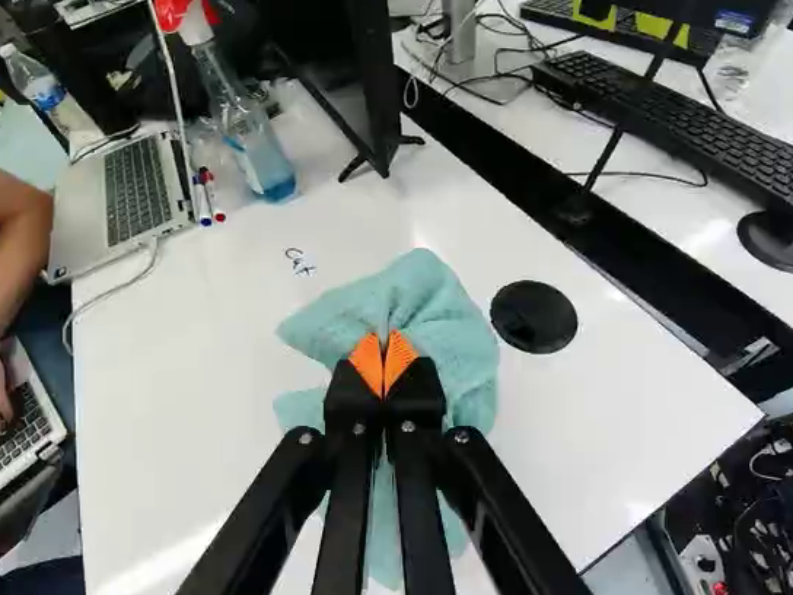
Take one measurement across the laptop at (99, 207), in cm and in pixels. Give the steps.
Actual size ≈ 23.4 cm
Opposite edges: (52, 229), (185, 169)
Size in the image = sqrt((185 - 52)^2 + (229 - 169)^2) = 146 px
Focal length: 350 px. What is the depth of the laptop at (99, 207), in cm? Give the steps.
Depth = focal length * actual size / size in the image = 350 * 23.4 / 146 = 56.1 cm
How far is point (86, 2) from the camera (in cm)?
130.1
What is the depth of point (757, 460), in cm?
75.3
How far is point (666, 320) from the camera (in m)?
0.369
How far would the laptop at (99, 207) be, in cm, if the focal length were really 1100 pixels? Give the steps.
Depth = focal length * actual size / size in the image = 1100 * 23.4 / 146 = 176.3 cm
